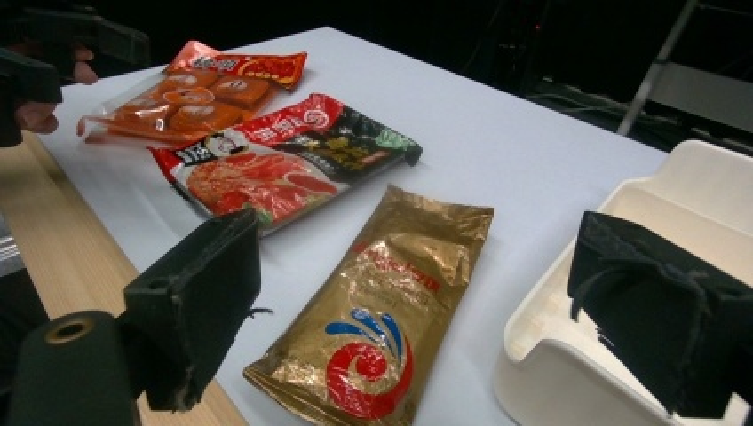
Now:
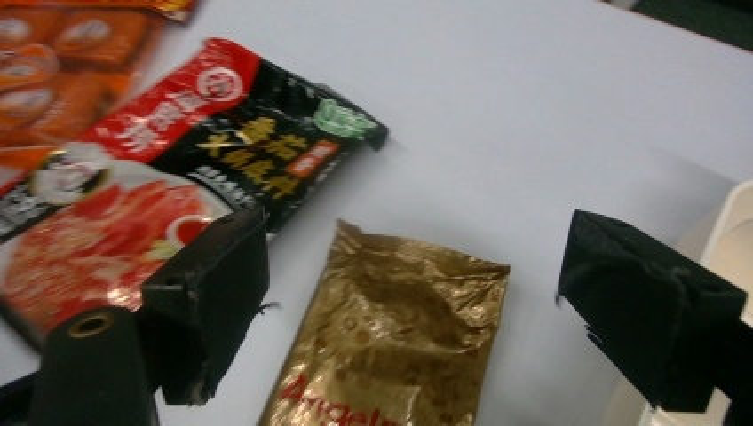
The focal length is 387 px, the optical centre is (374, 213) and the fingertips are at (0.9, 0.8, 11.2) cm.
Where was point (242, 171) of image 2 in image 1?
[330, 156]
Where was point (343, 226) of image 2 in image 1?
[391, 187]
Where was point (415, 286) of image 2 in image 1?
[433, 220]
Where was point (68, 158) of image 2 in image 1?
[225, 136]
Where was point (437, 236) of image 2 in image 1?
[450, 200]
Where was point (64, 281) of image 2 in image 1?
[223, 187]
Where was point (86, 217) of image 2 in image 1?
[233, 164]
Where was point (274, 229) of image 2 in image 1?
[349, 183]
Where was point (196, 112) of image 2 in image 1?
[301, 128]
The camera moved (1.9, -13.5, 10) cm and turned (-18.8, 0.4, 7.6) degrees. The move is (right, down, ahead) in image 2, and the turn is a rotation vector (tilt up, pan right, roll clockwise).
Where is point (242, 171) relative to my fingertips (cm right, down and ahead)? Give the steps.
Match in image 1: (330, 156)
Lens distortion: small
Corrected for the turn = (330, 156) rotated by (18.8, -0.4, -7.6) degrees = (305, 22)
Disparity in y = 22 - 171 = -149 px
Pixels from centre = 22 - 213 = -191 px
Depth = (focal length × move down - pixels from centre × move ahead) / disparity = (387 × (-13.5) - (-191) × 10) / (-149) = (-5224.5 - (-1910)) / (-149) = -3314.5 / (-149) = 22.2 cm
Right of the camera = (x - centre x) × depth / focal length = (242 - 374) × 22.2 / 387 = -7.6 cm
Down from the camera = (y - centre y) × depth / focal length = (171 - 213) × 22.2 / 387 = -2.4 cm
Offset = (right, down, depth) - fingertips = (-7.6, -2.4, 22.2) - (0.9, 0.8, 11.2) = (-8.5, -3.2, 11.0) cm
Between the fingers? no
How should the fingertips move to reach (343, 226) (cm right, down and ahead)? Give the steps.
Match in image 1: (391, 187)
Lens distortion: small
Corrected for the turn = (391, 187) rotated by (18.8, -0.4, -7.6) degrees = (377, 50)
Disparity in y = 50 - 226 = -176 px
Pixels from centre = 50 - 213 = -163 px
Depth = (focal length × move down - pixels from centre × move ahead) / disparity = (387 × (-13.5) - (-163) × 10) / (-176) = (-5224.5 - (-1630)) / (-176) = -3594.5 / (-176) = 20.4 cm
Right of the camera = (x - centre x) × depth / focal length = (343 - 374) × 20.4 / 387 = -1.6 cm
Down from the camera = (y - centre y) × depth / focal length = (226 - 213) × 20.4 / 387 = 0.7 cm
Offset = (right, down, depth) - fingertips = (-1.6, 0.7, 20.4) - (0.9, 0.8, 11.2) = (-2.5, -0.1, 9.2) cm
Between the fingers? no
